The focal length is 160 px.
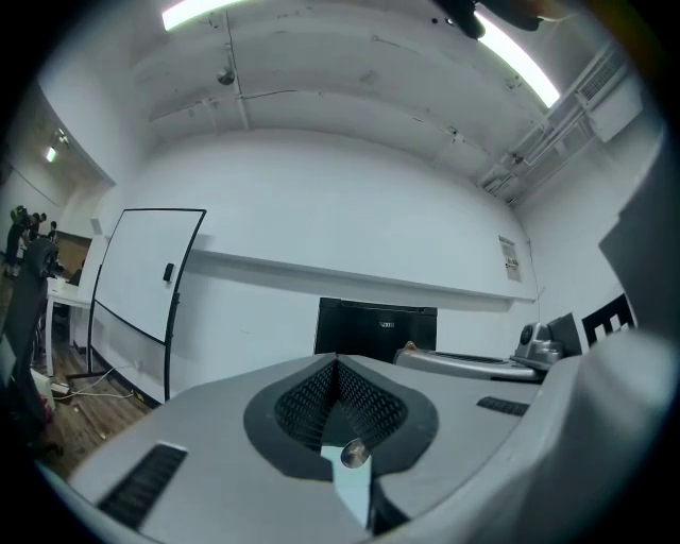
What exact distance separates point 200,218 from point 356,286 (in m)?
1.18

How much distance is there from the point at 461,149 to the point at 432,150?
35.7cm

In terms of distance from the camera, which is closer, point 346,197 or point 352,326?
point 352,326

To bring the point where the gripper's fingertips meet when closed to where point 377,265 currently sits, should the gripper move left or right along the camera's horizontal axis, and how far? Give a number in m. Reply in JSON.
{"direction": "right", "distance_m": 0.241}

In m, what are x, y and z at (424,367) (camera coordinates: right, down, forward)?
(0.061, 0.069, 0.099)

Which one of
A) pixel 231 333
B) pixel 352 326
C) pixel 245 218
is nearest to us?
pixel 352 326

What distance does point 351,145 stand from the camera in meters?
1.43

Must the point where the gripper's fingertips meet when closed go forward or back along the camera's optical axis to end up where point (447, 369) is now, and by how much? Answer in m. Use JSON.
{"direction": "back", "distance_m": 0.025}

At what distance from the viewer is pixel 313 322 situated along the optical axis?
3.431 ft

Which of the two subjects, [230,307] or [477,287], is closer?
[230,307]

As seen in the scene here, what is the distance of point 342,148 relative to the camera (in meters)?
1.39

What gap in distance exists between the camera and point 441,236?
4.074ft

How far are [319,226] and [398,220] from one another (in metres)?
0.63

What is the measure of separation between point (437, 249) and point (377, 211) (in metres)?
0.57

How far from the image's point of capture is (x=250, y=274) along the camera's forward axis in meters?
1.07

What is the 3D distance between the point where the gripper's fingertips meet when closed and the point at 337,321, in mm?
355

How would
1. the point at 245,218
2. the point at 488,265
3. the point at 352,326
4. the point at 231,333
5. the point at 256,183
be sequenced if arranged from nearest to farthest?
the point at 352,326, the point at 231,333, the point at 245,218, the point at 256,183, the point at 488,265

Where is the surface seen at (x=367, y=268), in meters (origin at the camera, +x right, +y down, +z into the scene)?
(0.173, -0.024, 1.050)

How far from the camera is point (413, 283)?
1100 millimetres

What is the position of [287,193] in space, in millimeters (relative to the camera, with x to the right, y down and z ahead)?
(-413, -603, 1133)

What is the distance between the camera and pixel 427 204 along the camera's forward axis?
1326 millimetres

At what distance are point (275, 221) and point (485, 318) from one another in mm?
2059

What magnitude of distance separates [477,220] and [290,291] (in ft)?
6.62

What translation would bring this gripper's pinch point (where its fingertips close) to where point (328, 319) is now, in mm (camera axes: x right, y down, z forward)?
(-43, 84, 343)

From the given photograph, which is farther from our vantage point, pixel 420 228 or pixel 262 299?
pixel 420 228

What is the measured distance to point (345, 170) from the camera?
4.231 ft

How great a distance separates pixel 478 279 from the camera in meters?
1.19
